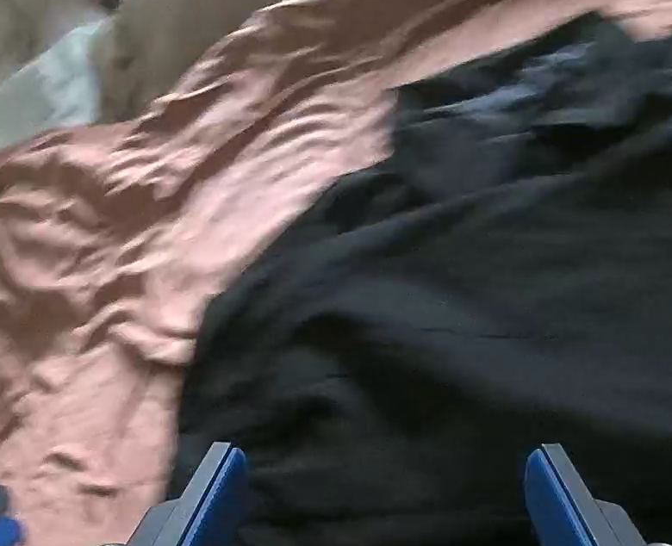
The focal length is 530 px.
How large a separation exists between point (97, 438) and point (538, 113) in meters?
0.483

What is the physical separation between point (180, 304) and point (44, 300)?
0.312 metres

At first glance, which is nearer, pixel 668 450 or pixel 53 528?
pixel 668 450

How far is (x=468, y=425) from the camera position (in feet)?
0.747

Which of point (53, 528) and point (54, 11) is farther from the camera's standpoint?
point (54, 11)

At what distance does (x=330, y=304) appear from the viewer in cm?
32.3

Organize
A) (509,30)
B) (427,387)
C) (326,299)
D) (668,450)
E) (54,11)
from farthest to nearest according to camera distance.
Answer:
(54,11) → (509,30) → (326,299) → (427,387) → (668,450)

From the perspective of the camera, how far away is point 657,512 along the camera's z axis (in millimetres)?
155

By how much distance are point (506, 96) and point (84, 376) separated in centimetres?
53.4

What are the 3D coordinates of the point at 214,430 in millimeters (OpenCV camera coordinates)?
(-81, 102, 332)

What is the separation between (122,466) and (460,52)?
0.487 meters

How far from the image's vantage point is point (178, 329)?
19.35 inches

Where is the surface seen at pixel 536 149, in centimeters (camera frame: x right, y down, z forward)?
(12.7, -8.2, 31.8)

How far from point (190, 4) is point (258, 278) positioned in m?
0.647

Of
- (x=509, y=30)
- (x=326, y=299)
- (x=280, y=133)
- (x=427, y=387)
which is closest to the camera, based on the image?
(x=427, y=387)

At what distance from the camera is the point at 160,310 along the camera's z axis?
53.4cm

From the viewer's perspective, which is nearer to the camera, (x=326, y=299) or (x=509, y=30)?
(x=326, y=299)

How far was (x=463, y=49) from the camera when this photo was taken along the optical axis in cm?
46.6

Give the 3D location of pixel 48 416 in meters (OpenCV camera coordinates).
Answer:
(-0.364, 0.170, 0.578)

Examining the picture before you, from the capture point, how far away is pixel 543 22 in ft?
1.355

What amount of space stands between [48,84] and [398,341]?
1.021 meters

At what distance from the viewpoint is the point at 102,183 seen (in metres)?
0.728

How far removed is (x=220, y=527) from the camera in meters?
0.095
